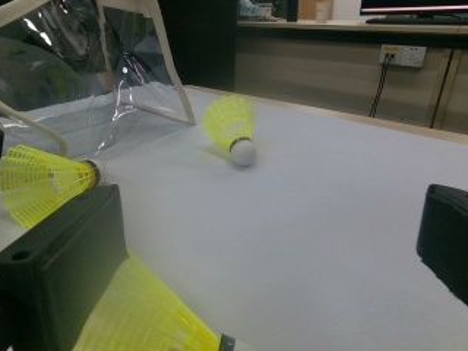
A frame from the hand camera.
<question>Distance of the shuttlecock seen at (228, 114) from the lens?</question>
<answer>approximately 34.8 centimetres</answer>
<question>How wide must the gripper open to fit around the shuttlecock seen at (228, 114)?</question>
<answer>approximately 5.3 centimetres</answer>
